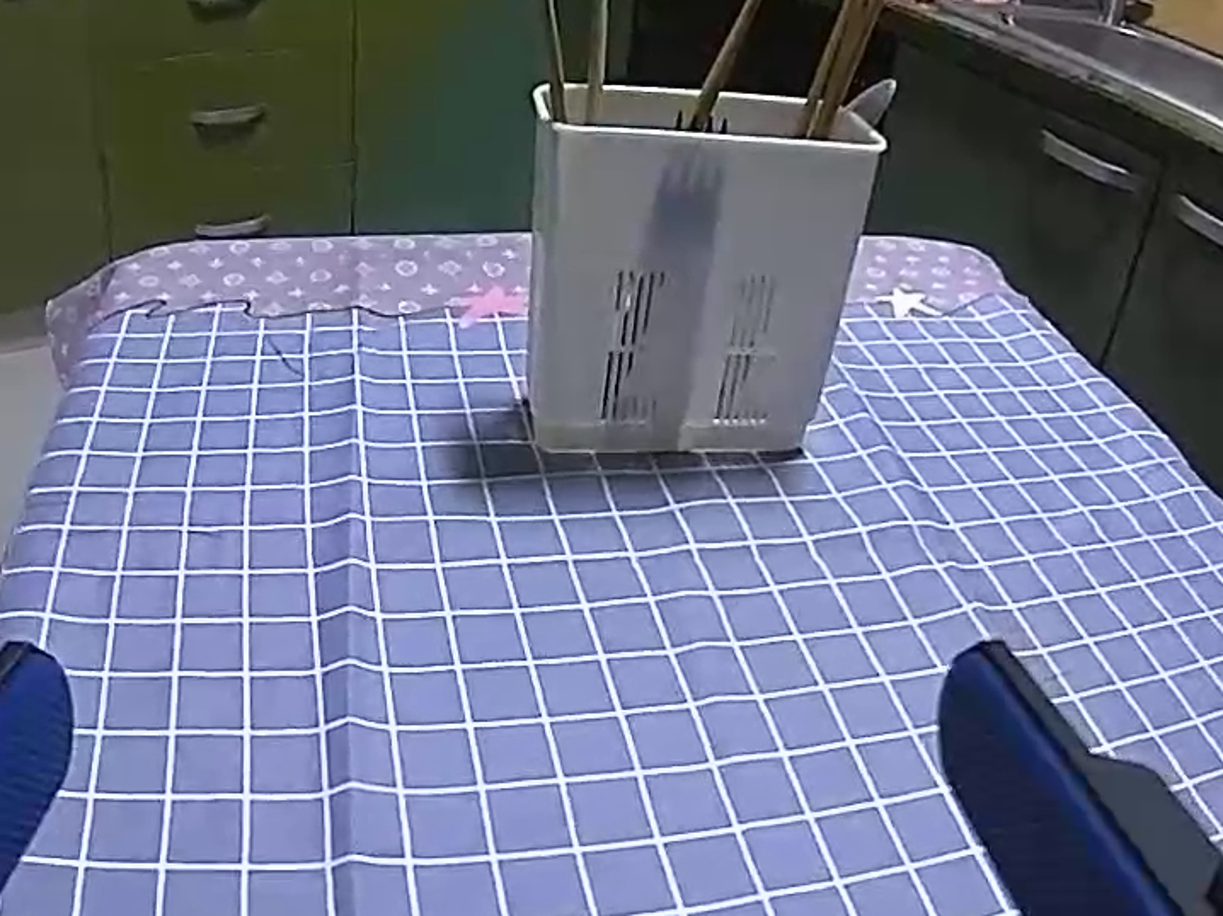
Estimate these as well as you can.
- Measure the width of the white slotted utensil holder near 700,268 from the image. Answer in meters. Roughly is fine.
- 0.14 m
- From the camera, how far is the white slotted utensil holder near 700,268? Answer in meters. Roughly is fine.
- 0.43 m
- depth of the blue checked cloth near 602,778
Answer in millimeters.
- 329 mm
